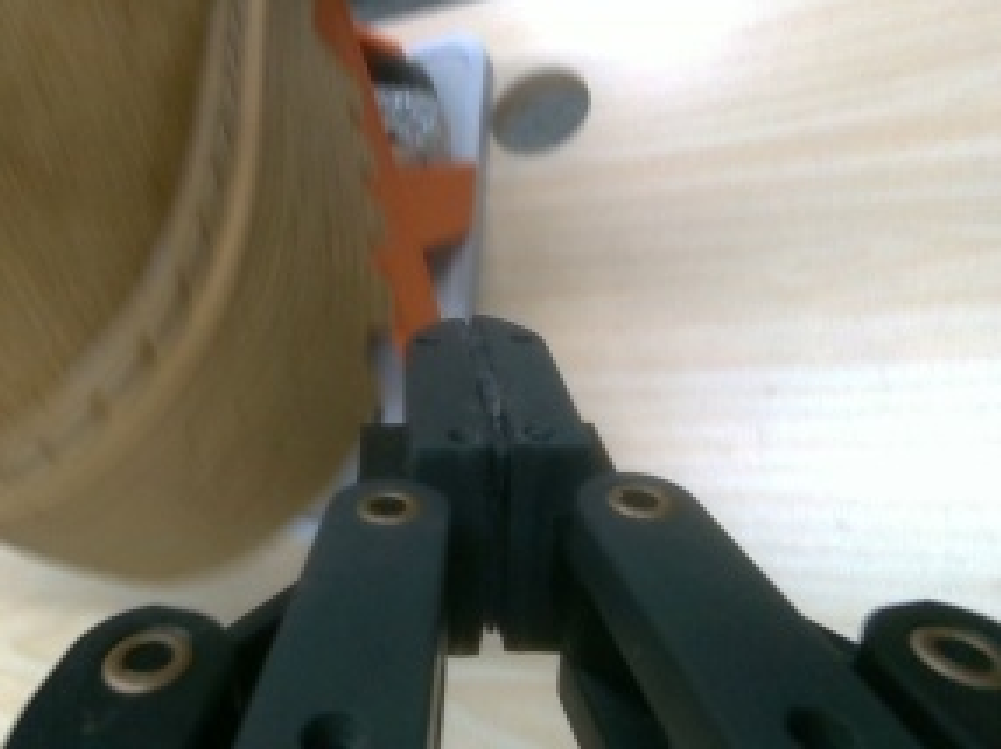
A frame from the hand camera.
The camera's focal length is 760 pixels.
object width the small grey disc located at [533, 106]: 4.9 centimetres.
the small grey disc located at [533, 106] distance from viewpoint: 36.3 centimetres.
